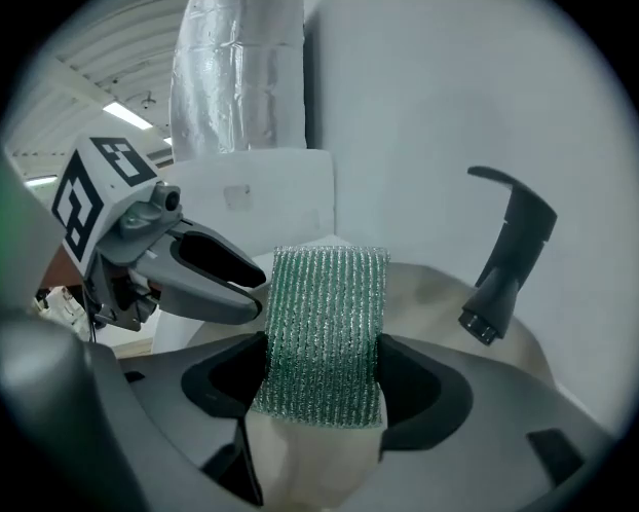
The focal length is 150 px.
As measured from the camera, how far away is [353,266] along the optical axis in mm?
94

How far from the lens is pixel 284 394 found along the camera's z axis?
6.9cm

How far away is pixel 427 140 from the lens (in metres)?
0.185

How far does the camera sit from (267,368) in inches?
2.97

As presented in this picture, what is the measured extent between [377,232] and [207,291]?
0.322 m

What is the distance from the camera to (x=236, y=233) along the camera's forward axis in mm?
346

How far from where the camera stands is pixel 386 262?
3.71 inches

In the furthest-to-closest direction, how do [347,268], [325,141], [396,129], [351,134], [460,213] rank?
1. [325,141]
2. [351,134]
3. [396,129]
4. [460,213]
5. [347,268]

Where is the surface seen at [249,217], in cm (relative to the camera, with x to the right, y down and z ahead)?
(-16.8, -9.2, 34.5)

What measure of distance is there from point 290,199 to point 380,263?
33.6 cm

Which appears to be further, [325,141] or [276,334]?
[325,141]

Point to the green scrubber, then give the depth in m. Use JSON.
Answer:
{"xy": [325, 302], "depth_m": 0.087}

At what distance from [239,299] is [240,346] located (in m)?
0.042

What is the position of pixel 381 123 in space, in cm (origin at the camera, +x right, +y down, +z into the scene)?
(12.4, -26.5, 24.4)

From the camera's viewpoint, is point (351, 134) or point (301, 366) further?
point (351, 134)

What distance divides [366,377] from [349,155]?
0.417m

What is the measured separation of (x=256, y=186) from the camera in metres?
0.329

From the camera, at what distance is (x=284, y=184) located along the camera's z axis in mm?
356
